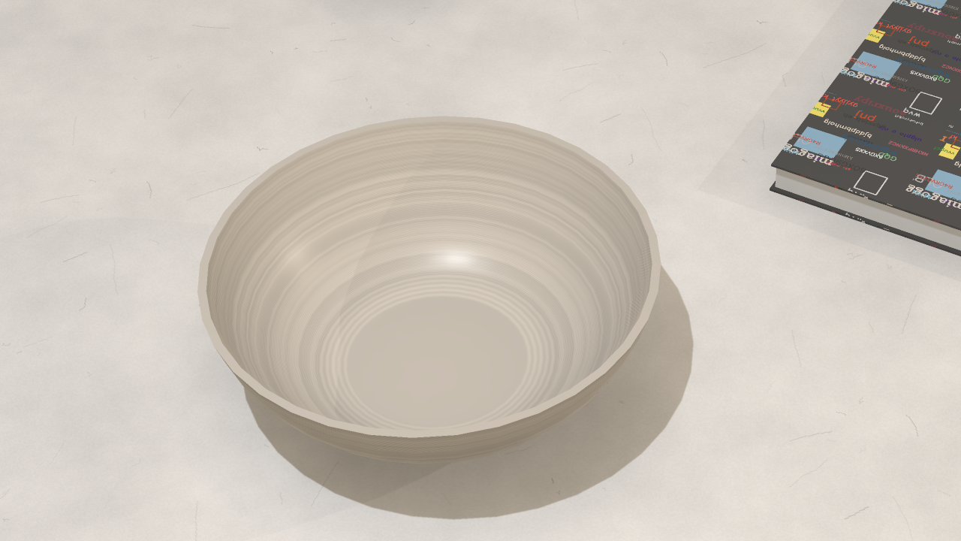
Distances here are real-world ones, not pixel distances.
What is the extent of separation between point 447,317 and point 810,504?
153 millimetres

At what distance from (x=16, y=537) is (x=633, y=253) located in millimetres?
235

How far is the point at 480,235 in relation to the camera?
765 millimetres

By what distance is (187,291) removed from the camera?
773 mm

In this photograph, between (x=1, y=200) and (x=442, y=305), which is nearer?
(x=442, y=305)

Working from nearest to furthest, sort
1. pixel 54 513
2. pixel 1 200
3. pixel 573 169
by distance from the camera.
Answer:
pixel 54 513, pixel 573 169, pixel 1 200

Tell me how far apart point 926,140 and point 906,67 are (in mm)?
46

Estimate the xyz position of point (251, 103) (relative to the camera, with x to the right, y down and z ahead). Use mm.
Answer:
(-96, -70, 853)

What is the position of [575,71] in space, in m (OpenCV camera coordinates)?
(0.040, -0.084, 0.859)

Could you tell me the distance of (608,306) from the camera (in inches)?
28.50

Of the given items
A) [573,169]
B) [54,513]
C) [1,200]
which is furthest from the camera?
[1,200]

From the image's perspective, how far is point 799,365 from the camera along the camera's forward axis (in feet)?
2.394

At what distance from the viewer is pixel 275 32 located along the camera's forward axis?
0.888 metres

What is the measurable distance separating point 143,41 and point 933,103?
1.113ft

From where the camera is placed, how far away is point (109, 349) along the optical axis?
752 mm

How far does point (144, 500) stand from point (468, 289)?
146 millimetres

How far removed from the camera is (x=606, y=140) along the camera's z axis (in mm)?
825

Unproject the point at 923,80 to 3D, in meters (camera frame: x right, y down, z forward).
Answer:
(0.179, -0.077, 0.822)

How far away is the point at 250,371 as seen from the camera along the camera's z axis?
697 mm

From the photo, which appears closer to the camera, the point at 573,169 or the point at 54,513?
the point at 54,513

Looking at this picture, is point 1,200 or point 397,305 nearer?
point 397,305

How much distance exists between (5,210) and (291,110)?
12.5cm

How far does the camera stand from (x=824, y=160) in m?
0.789
